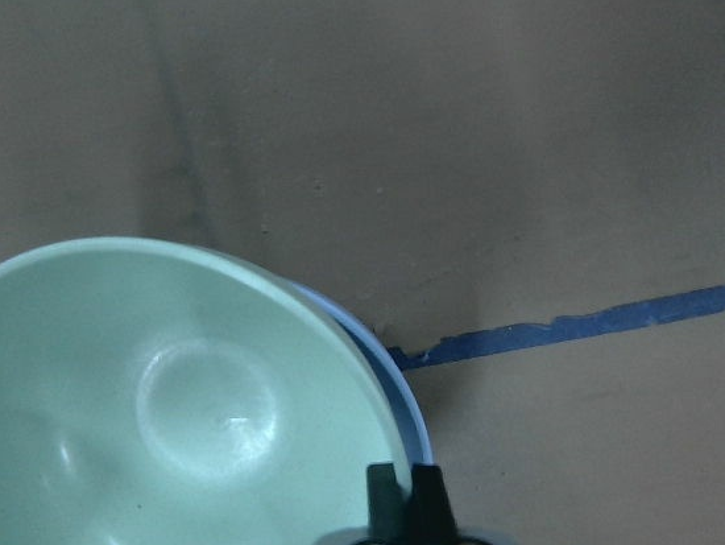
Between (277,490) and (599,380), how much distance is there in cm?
12.5

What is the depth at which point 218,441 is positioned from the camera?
207 mm

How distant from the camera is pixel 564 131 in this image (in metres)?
0.213

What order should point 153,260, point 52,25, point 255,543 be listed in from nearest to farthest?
point 153,260
point 255,543
point 52,25

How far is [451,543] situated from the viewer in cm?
11.6

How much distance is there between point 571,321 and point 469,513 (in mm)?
89

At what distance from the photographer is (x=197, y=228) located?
0.765 feet

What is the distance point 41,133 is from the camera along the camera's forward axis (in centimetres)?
23.2

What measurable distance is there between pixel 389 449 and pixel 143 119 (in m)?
0.154

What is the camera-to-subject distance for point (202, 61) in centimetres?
22.0

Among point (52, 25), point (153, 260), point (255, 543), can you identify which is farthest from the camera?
point (52, 25)

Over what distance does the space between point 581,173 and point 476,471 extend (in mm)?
122

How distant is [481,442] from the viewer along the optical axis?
239 millimetres

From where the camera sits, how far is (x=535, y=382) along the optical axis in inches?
9.14

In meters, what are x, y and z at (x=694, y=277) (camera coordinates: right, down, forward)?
(0.119, 0.002, 0.219)

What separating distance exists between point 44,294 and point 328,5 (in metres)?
0.132

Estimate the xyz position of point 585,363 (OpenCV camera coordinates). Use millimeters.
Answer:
(84, 34, 229)

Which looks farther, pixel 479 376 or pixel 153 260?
pixel 479 376

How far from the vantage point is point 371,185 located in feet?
0.731

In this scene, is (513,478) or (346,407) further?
(513,478)

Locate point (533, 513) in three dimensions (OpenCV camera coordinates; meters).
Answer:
(0.069, 0.097, 0.243)

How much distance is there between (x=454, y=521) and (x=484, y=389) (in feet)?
0.365

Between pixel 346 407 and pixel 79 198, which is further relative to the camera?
pixel 79 198
